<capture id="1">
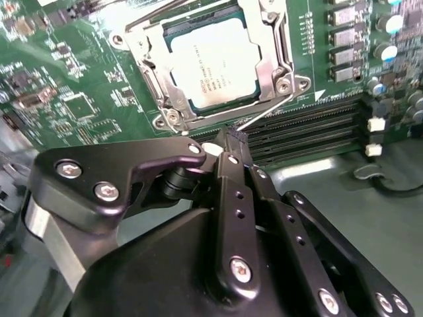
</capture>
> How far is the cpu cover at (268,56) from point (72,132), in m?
0.138m.
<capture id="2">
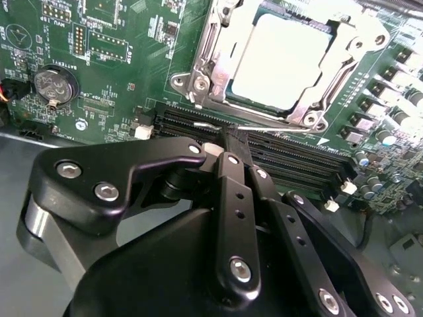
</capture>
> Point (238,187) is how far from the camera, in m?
0.100m.
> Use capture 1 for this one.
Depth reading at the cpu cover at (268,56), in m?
0.141m.
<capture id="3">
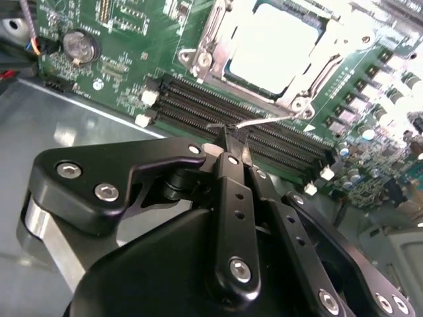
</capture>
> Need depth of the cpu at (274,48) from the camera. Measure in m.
0.154m.
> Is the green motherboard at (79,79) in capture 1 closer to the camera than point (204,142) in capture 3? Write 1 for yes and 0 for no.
1
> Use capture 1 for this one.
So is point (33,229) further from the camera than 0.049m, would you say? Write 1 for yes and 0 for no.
1
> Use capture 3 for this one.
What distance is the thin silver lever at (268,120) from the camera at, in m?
0.193m.
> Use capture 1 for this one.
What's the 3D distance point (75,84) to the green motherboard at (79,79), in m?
0.005m.
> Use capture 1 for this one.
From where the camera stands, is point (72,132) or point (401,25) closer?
Point (401,25).
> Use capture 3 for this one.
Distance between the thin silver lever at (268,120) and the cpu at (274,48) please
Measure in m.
0.054m.
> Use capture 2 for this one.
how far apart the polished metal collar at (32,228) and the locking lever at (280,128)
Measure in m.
0.138m.
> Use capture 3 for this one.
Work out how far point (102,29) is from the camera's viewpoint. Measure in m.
0.166m.
